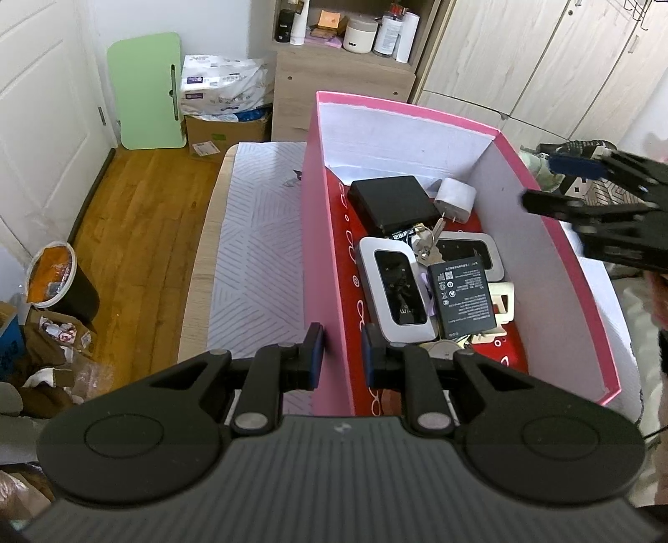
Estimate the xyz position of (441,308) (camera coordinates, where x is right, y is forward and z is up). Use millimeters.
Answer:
(85, 244, -42)

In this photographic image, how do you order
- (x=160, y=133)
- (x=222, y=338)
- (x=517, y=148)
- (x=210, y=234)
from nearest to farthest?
1. (x=222, y=338)
2. (x=210, y=234)
3. (x=517, y=148)
4. (x=160, y=133)

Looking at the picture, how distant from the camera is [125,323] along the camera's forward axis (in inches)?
34.05

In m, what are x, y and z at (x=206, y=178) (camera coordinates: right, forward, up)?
(-0.570, 1.246, 0.337)

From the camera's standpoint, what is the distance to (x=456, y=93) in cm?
91.2

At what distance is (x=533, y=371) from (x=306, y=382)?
0.251 metres

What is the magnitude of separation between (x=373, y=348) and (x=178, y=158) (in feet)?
4.883

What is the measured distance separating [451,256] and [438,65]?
0.832 metres

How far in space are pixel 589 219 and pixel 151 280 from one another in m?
1.158

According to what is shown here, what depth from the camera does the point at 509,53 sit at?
0.752 m

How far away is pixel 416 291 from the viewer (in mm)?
260

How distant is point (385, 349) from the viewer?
103 millimetres

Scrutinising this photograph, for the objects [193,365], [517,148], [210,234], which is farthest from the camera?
[517,148]

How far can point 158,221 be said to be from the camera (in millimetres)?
1094

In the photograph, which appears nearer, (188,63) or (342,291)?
(342,291)

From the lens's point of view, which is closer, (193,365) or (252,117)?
(193,365)

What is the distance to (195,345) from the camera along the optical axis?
8.86 inches

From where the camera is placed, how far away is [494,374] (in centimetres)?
7.7

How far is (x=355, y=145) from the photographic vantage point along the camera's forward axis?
30.1cm

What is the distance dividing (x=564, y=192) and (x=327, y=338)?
105.0 cm

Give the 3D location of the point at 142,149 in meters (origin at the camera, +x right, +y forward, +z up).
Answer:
(-0.983, 1.294, 0.539)

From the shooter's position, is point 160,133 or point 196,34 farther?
point 160,133

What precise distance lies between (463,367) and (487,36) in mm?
1050
